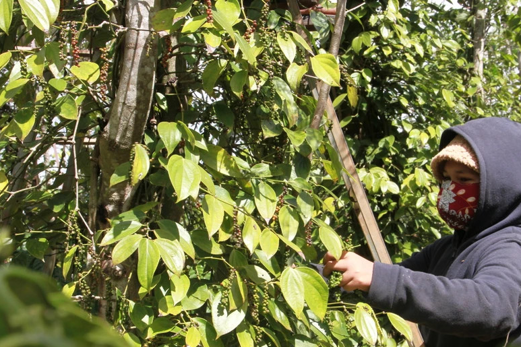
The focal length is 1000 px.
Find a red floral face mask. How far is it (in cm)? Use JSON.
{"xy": [457, 203], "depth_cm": 276.7}
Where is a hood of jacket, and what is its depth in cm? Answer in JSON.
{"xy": [502, 174], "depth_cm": 266.9}
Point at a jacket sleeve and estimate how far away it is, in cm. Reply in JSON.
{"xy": [463, 297], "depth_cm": 232.2}
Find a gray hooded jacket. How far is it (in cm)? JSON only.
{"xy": [487, 279], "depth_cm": 239.1}
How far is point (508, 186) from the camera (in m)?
2.668
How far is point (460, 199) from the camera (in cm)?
276.3
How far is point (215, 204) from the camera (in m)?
2.407
